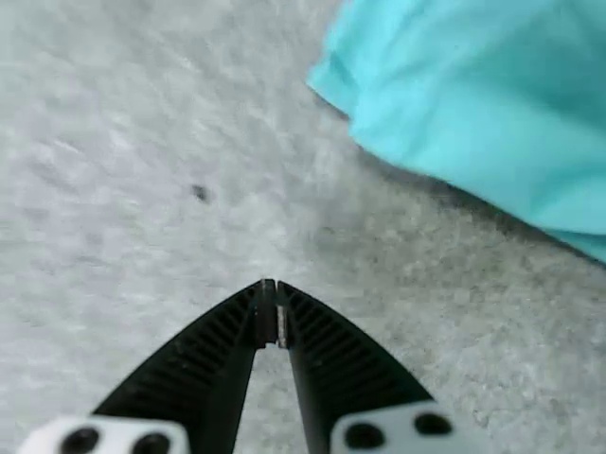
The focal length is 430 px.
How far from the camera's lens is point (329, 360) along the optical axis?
0.09 m

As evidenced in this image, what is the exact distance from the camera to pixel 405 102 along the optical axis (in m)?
0.12

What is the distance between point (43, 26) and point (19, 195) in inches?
2.22

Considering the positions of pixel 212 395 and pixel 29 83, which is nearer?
pixel 212 395

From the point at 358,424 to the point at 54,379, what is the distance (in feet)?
0.48

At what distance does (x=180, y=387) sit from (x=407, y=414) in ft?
0.14

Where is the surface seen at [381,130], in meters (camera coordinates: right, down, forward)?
(0.026, -0.027, 0.125)

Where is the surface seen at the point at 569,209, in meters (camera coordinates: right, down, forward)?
(0.083, -0.004, 0.129)

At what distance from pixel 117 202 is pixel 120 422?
88 mm

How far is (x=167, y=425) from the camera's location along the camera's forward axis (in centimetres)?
7.4

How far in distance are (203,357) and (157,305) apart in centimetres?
7.0

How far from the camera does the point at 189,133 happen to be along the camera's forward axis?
0.14 m

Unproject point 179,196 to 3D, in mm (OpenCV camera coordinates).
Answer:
(-37, -9, 145)

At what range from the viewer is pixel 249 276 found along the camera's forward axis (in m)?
0.15

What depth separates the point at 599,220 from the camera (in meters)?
0.13

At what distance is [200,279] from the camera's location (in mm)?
154

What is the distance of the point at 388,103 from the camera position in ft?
0.41

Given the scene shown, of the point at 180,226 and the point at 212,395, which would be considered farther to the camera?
the point at 180,226

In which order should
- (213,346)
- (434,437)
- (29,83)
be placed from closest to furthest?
(434,437) < (213,346) < (29,83)

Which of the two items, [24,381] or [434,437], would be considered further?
[24,381]

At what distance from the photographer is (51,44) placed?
133 millimetres

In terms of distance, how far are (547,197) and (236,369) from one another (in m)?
0.10

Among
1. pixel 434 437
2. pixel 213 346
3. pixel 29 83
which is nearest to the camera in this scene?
pixel 434 437
